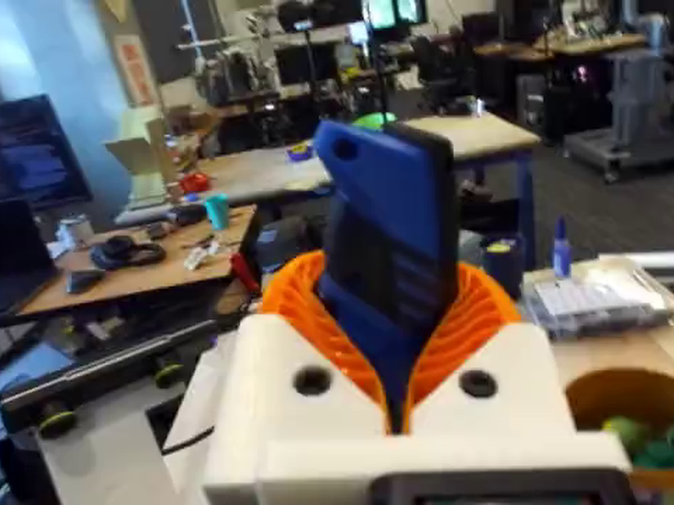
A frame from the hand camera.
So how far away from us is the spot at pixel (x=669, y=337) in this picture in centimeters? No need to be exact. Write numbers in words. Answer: sixty-seven centimetres
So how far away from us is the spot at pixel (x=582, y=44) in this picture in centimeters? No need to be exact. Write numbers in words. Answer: four hundred thirty-three centimetres
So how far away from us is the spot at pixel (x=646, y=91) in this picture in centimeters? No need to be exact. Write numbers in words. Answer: three hundred sixty-five centimetres
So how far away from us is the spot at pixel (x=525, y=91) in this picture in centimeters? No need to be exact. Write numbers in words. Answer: five hundred eight centimetres
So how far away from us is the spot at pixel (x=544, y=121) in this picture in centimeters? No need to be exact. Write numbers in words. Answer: four hundred eighty-three centimetres
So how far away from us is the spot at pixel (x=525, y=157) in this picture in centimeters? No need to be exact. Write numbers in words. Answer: two hundred twenty-five centimetres
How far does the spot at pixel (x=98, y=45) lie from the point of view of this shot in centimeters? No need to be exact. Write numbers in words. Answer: two hundred seventy-three centimetres
